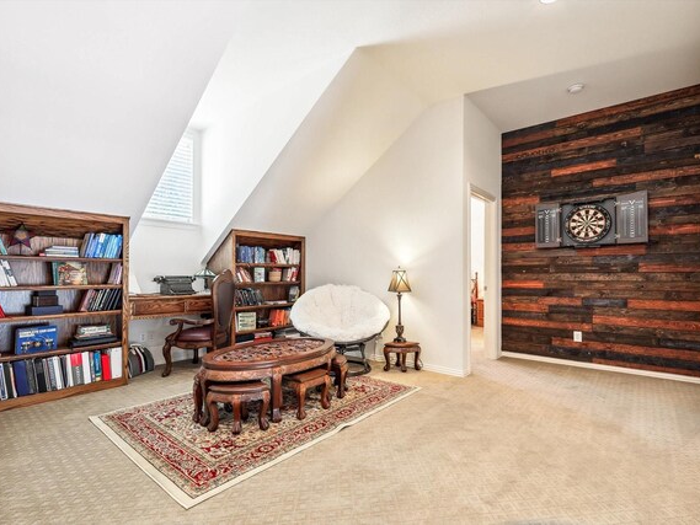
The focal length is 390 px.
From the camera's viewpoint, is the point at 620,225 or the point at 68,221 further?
the point at 620,225

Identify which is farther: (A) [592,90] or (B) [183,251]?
(B) [183,251]

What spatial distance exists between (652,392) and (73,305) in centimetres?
537

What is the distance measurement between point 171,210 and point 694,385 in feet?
19.0

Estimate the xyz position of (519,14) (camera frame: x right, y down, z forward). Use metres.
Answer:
(1.20, -1.76, 2.79)

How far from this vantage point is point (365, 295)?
457 centimetres

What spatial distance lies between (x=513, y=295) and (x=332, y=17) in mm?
3748

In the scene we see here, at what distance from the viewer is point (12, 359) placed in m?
3.03

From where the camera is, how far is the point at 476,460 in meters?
2.25

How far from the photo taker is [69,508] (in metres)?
1.76

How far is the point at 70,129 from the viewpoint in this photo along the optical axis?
2.71 meters

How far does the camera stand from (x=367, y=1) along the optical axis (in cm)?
264

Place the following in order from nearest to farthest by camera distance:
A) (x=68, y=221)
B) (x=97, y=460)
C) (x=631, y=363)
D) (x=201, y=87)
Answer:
1. (x=97, y=460)
2. (x=201, y=87)
3. (x=68, y=221)
4. (x=631, y=363)

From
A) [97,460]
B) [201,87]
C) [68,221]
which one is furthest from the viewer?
[68,221]

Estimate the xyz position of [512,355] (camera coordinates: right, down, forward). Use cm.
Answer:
(203, 117, 493)

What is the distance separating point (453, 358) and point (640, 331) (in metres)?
1.97

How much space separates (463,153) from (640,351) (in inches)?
109

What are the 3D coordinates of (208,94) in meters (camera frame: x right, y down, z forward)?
(-1.47, -1.75, 4.01)

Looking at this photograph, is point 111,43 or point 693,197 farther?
point 693,197

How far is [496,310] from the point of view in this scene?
193 inches

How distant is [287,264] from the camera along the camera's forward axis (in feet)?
17.4

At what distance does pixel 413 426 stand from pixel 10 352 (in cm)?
334

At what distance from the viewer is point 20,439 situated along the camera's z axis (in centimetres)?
245
